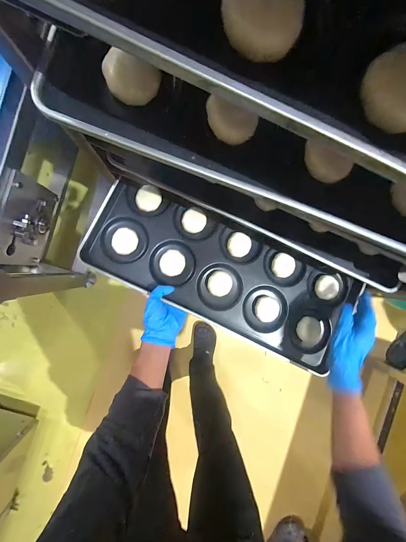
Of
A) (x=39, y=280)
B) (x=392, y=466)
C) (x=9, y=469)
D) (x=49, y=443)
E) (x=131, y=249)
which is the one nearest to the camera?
(x=131, y=249)

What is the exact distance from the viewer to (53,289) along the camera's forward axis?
0.76 meters

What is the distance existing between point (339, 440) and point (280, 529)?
1208 millimetres

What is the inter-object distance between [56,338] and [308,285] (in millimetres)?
1195

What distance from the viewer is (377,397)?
1.09 meters

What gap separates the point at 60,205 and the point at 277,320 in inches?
41.78

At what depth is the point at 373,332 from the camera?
0.44 metres

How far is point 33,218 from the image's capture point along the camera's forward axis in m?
0.58

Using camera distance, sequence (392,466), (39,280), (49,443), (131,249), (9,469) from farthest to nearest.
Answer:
(392,466) → (49,443) → (9,469) → (39,280) → (131,249)

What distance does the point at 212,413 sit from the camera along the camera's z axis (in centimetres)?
73.5

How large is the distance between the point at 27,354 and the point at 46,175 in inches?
37.06

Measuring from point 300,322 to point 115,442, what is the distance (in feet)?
1.42

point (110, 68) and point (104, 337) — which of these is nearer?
point (110, 68)

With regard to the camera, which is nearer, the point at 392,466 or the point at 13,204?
the point at 13,204

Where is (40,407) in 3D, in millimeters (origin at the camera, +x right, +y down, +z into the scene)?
(-786, 663, 1156)

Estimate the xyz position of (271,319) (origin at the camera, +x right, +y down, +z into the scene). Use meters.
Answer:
(0.158, 0.110, 0.547)

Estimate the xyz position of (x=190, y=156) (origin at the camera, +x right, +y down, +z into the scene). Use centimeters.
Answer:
(-1.4, -12.1, 25.4)

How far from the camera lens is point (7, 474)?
3.432 feet

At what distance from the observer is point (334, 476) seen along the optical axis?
14.97 inches

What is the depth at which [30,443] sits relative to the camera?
1095 mm

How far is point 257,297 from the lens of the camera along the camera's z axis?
21.69 inches

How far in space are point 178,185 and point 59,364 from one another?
1158 mm

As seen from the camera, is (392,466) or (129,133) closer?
(129,133)
